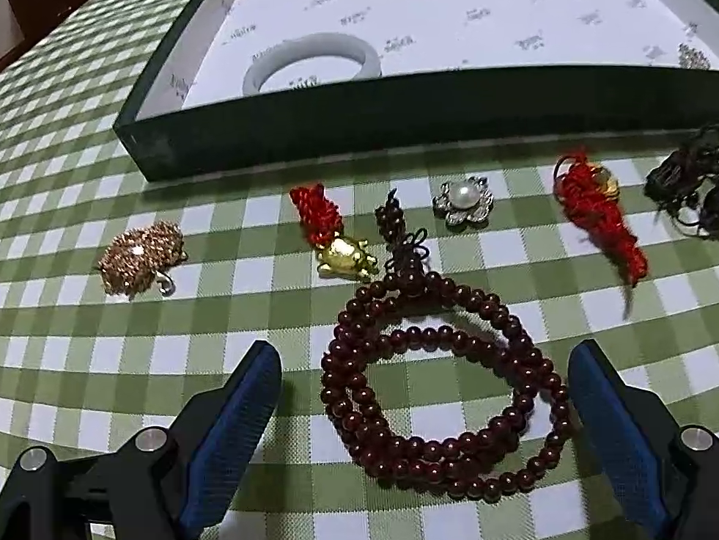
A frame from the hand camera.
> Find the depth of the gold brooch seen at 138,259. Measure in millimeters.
about 143 millimeters
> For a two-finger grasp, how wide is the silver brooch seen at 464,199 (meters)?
about 0.02 meters
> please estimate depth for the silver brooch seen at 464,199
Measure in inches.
about 6 inches
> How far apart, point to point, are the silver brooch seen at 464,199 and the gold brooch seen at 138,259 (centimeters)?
about 12 centimeters
